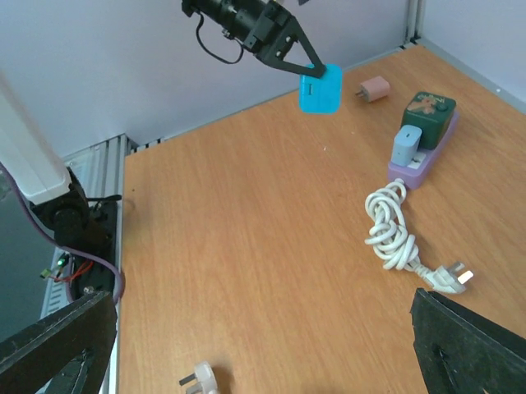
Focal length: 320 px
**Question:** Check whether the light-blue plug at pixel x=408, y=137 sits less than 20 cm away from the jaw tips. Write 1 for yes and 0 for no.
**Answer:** 0

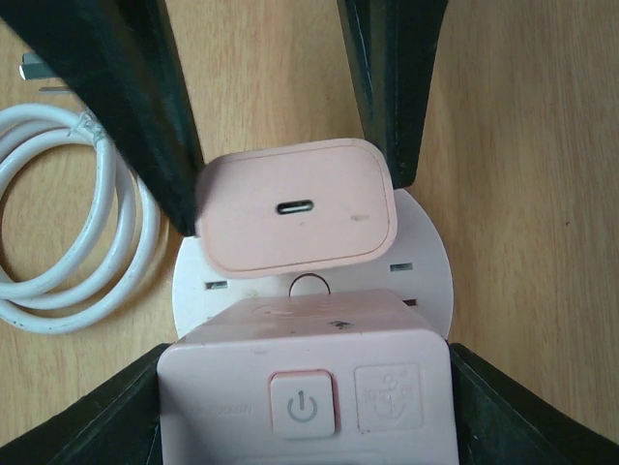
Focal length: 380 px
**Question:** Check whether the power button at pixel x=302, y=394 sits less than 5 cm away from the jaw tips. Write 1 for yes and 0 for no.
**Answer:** 1

